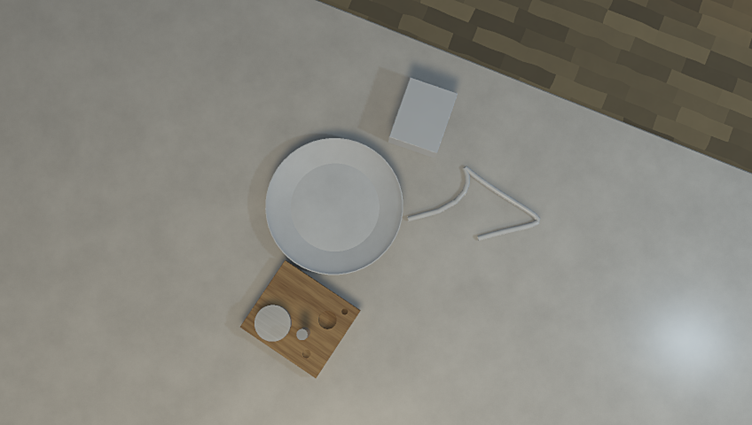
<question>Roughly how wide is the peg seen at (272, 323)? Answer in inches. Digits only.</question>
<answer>1.8</answer>
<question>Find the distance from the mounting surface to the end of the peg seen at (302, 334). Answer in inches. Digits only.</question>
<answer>1.5</answer>
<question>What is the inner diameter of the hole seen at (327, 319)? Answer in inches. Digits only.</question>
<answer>0.9</answer>
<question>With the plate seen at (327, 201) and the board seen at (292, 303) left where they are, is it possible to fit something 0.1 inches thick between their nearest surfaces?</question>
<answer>Yep.</answer>
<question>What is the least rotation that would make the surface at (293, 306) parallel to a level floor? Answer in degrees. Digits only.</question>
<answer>1</answer>
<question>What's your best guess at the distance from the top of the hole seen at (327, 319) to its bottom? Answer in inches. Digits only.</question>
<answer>0.3</answer>
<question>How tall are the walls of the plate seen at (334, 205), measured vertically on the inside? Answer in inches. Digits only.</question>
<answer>0.6</answer>
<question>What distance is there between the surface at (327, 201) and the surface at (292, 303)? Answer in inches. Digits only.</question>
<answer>5.6</answer>
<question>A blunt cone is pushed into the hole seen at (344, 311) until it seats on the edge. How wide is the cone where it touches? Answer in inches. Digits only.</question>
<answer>0.3</answer>
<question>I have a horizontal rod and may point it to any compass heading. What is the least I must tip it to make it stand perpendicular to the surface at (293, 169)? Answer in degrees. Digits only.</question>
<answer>64</answer>
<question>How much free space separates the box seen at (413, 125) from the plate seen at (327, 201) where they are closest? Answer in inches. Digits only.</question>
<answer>0.9</answer>
